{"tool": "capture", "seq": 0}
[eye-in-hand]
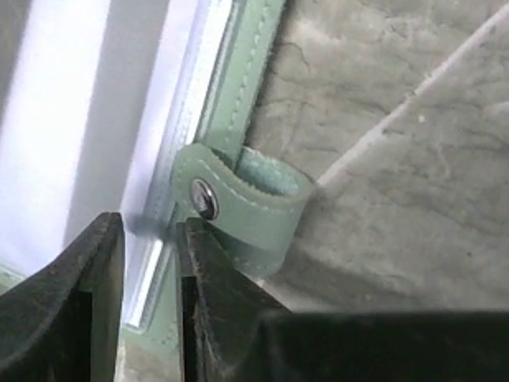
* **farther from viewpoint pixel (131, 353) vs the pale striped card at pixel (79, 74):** Pixel (131, 353)
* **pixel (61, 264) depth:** 11.0 centimetres
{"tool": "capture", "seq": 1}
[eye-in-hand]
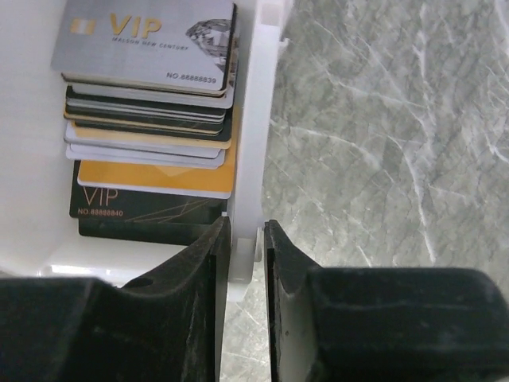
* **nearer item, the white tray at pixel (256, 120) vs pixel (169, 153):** The white tray at pixel (256, 120)
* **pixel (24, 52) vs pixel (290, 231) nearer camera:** Pixel (24, 52)
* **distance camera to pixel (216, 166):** 17.7 centimetres
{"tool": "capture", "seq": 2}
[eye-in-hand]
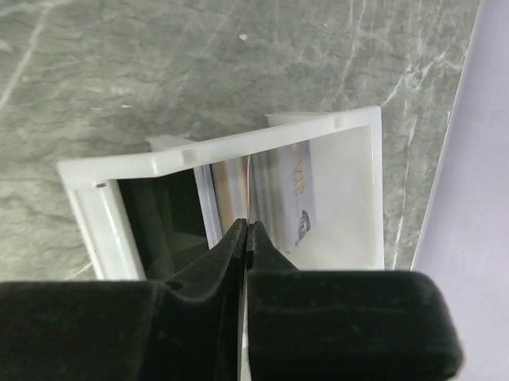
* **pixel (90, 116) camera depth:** 19.3 centimetres
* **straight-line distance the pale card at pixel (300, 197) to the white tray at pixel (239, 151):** 11.9 centimetres
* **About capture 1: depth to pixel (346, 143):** 20.3 centimetres
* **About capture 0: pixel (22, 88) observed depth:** 14.4 centimetres
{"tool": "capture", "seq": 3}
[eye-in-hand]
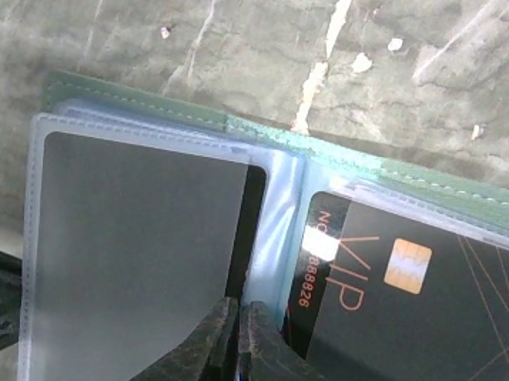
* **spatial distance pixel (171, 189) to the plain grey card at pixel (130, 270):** 2.4 centimetres
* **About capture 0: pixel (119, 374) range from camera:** 18.7 centimetres
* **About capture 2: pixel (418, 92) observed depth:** 32.1 centimetres
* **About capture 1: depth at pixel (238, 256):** 13.7 centimetres
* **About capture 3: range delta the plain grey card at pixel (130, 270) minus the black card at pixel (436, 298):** 2.5 centimetres
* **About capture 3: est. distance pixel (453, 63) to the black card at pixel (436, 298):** 5.2 centimetres
